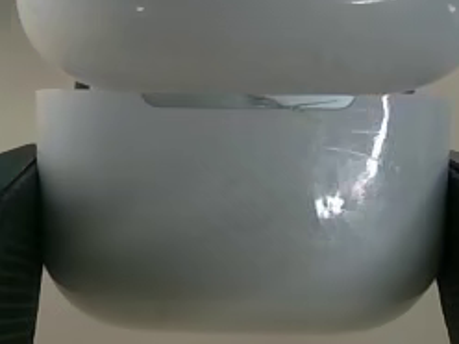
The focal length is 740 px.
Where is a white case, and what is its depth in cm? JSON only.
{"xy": [245, 224], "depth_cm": 8.3}
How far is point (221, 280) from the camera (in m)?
0.083
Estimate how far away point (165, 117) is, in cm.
8.3
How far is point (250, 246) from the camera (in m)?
0.082
